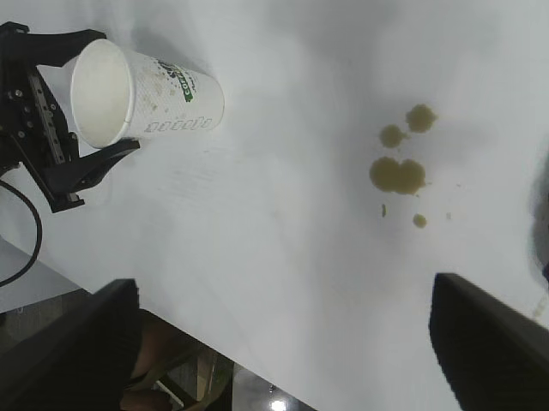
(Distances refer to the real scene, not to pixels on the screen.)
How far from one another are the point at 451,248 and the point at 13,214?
2.067ft

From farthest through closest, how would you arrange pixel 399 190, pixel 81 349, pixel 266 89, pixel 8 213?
pixel 8 213
pixel 266 89
pixel 399 190
pixel 81 349

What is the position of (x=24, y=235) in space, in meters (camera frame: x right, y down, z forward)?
(-0.371, 0.057, 0.651)

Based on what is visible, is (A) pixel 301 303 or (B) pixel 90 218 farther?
(B) pixel 90 218

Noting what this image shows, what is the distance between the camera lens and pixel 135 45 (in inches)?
18.73

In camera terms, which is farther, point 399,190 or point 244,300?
point 244,300

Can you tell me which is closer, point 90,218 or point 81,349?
point 81,349

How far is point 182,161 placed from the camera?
1.495 ft

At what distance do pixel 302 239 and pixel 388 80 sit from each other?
148mm

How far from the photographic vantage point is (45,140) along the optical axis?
390 mm

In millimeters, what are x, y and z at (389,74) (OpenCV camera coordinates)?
(81, -89, 322)

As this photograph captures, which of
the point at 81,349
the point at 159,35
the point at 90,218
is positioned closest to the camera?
the point at 81,349

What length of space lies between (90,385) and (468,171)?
27.3cm

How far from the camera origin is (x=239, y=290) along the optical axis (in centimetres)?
42.5

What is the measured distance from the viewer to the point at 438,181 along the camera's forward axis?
0.312 metres

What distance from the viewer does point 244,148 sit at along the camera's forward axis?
0.407 meters

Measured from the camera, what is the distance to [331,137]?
35.5cm

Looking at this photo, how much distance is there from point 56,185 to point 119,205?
156 mm

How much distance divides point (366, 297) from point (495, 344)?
0.268 metres

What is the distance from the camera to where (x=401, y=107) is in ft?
1.050

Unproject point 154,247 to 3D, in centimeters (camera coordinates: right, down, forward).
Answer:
(-13.6, 5.6, 48.8)

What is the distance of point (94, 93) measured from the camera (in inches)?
12.78

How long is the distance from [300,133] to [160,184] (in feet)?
0.604
